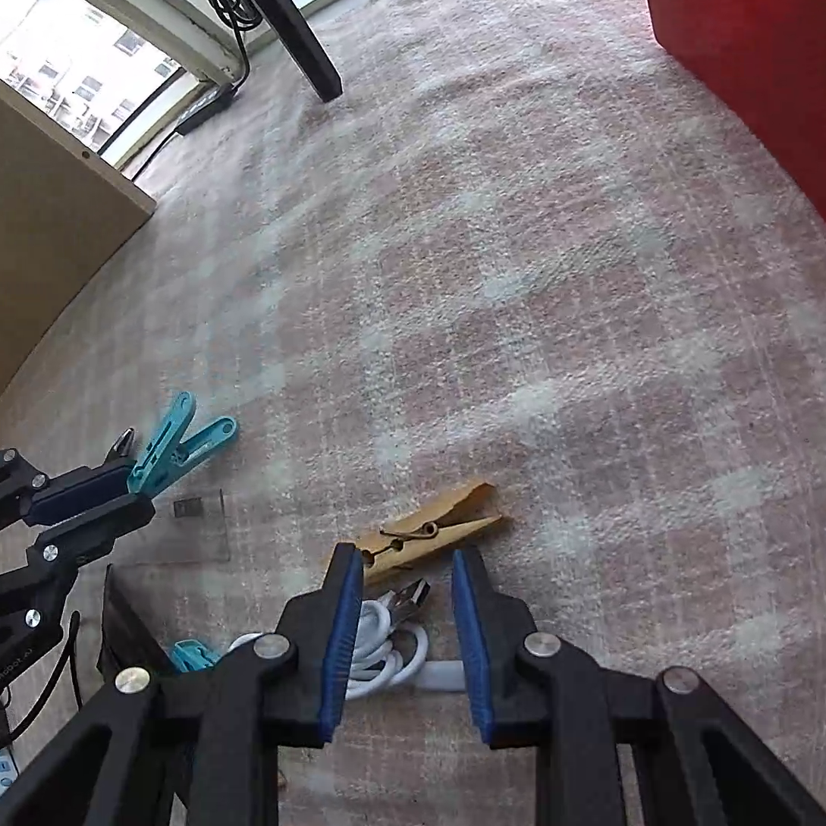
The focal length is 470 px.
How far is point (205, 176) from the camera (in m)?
0.250
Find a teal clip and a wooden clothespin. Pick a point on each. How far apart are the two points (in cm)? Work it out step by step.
Teal clip: pixel (166, 459), depth ~ 16.8 cm
Wooden clothespin: pixel (444, 520), depth ~ 12.7 cm
Difference in the image plane ~ 10.6 cm
Depth difference = 16.8 - 12.7 = 4.1 cm
Total distance = sqrt(difference in the image plane**2 + depth difference**2) = sqrt(10.6**2 + 4.1**2) = 11.4 cm
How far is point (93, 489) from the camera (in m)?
0.165
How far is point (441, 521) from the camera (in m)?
0.126
